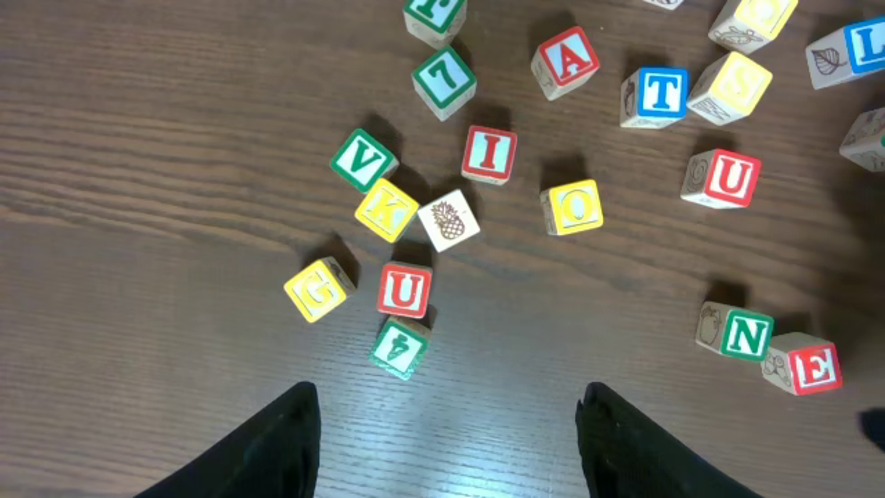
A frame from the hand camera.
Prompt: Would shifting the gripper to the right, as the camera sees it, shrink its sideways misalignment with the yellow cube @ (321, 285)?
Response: No.

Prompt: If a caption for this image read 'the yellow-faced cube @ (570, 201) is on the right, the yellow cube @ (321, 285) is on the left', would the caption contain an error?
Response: No.

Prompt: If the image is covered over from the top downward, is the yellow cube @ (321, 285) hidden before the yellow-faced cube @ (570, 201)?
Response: No.

